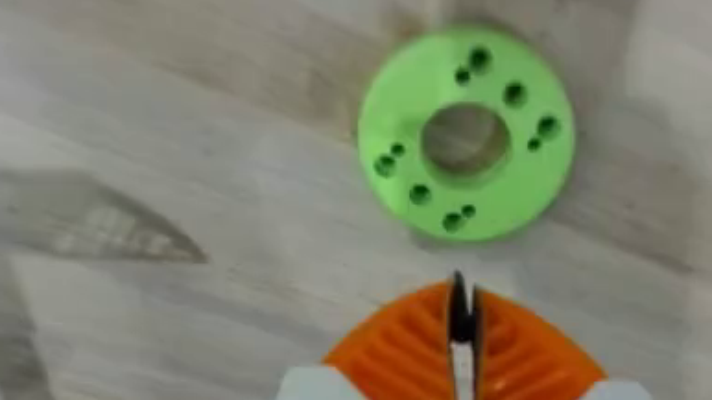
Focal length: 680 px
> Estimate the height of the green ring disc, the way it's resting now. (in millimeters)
21
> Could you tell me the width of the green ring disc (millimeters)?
89
